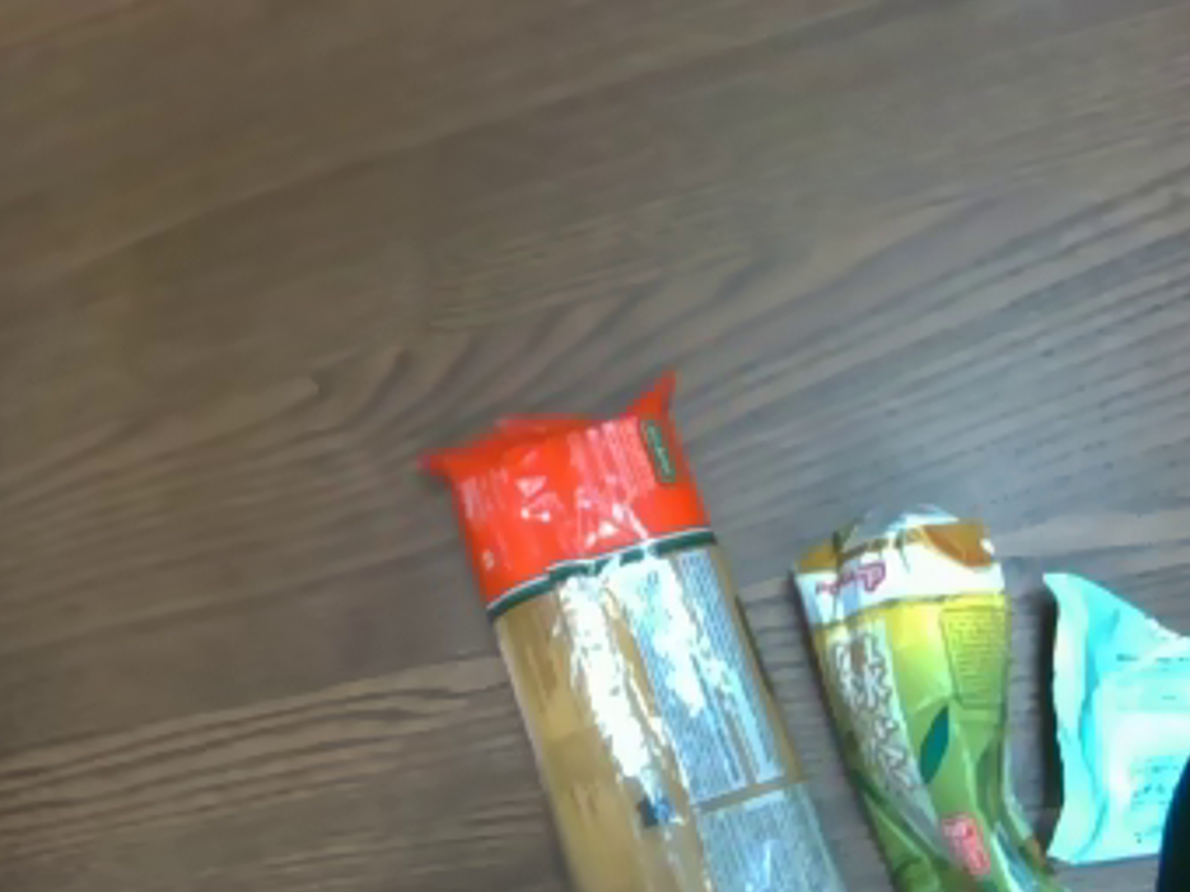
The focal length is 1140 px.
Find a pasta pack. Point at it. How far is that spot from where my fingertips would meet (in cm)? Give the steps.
Where the fingertips would meet: at (536, 812), depth: about 9.5 cm
Pasta pack: at (645, 757), depth: about 35.1 cm
Ahead = object depth - fingertip depth = 35.1 - 9.5 = 25.6 cm
Right of the fingertips: about 3.1 cm
Down from the fingertips: about 7.3 cm
Total distance = sqrt(ahead^2 + right^2 + down^2) = sqrt(25.6^2 + 3.1^2 + 7.3^2) = 26.8 cm
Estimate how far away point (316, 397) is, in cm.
45.7
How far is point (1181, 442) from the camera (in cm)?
37.9
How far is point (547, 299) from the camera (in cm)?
44.6
